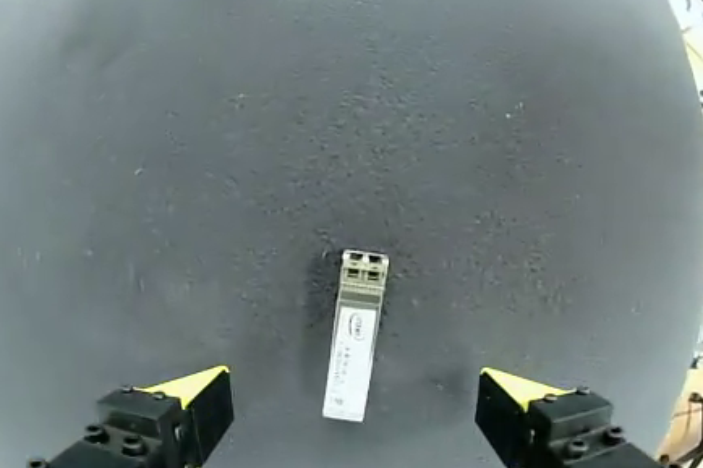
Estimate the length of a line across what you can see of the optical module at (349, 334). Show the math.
Actual span ≈ 1.4 cm
Edge pixels: (333, 333), (376, 338)
Apparent span = sqrt((376 - 333)^2 + (338 - 333)^2) = 43 px
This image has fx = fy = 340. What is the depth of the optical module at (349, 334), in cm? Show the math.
Depth = focal length * actual span / apparent span = 340 * 1.4 / 43 = 11.1 cm
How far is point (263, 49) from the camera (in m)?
0.116
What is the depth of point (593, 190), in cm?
11.3
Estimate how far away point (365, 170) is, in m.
0.113
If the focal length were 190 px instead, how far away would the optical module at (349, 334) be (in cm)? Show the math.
Depth = focal length * actual span / apparent span = 190 * 1.4 / 43 = 6.2 cm
